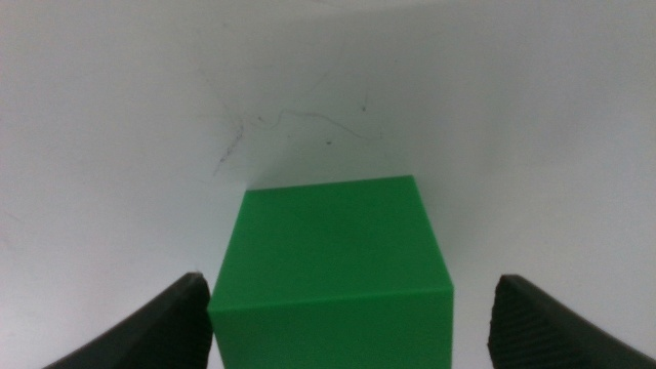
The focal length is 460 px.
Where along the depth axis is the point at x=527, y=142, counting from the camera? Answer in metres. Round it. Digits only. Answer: 0.13
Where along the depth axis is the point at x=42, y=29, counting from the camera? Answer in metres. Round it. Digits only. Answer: 0.11
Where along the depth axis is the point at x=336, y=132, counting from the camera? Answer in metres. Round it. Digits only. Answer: 0.12
